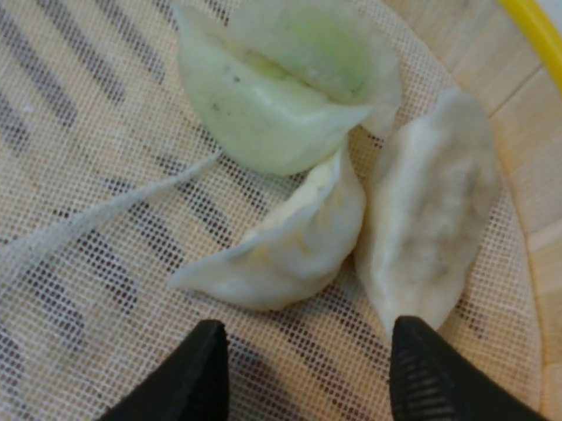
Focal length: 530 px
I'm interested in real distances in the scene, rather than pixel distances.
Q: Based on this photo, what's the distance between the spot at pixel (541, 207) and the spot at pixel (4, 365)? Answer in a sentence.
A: The actual distance between the spot at pixel (541, 207) and the spot at pixel (4, 365) is close to 13.1 centimeters.
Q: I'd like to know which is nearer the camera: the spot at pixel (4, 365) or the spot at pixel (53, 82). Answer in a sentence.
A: When the spot at pixel (4, 365) and the spot at pixel (53, 82) are compared by distance to the camera, the closer is the spot at pixel (4, 365).
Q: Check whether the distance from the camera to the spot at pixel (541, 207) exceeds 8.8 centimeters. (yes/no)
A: yes
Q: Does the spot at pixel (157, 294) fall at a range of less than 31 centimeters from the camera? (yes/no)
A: yes
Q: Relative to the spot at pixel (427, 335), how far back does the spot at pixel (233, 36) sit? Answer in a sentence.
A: The spot at pixel (233, 36) is farther from the camera than the spot at pixel (427, 335) by 4.4 centimeters.
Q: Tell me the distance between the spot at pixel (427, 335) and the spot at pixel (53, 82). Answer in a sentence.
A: The real-world distance between the spot at pixel (427, 335) and the spot at pixel (53, 82) is approximately 11.1 centimeters.
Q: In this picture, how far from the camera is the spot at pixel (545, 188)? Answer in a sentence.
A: In this image, the depth of the spot at pixel (545, 188) is roughly 13.3 centimeters.
